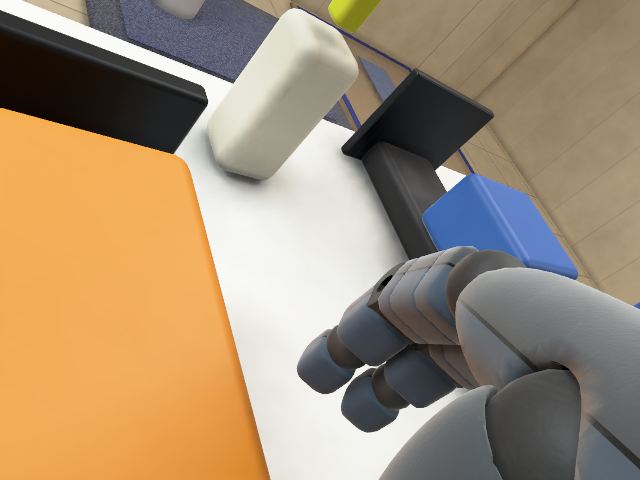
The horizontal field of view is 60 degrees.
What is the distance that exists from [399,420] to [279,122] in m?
0.198

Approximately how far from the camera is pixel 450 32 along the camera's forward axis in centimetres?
392.4

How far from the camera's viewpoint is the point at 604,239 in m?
3.684

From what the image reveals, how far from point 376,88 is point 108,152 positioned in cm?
313.3

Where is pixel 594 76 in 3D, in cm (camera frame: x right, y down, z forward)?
(191.0, -113.8, 389.0)

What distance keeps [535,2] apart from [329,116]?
7.564ft

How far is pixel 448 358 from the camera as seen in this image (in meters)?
0.142

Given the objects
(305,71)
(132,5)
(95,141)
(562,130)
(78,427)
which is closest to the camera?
(78,427)

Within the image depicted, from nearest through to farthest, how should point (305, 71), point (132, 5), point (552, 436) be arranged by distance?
1. point (552, 436)
2. point (305, 71)
3. point (132, 5)

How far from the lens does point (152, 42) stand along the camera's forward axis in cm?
200.1

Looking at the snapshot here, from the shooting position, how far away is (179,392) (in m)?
0.146

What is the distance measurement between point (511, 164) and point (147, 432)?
4363 millimetres

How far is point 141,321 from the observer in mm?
152

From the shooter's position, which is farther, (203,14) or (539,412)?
(203,14)

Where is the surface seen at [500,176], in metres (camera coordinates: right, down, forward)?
(1.235, -0.435, 3.826)

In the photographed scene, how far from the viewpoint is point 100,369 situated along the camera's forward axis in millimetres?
136

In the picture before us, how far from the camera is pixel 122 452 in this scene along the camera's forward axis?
12.8 centimetres

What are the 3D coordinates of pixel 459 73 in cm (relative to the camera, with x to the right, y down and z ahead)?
(107.1, -127.8, 429.3)

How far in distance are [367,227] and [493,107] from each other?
4345 millimetres

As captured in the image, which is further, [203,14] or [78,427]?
[203,14]

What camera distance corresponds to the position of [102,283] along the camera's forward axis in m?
0.152

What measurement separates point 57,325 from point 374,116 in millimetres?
388

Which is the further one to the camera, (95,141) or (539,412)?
(95,141)
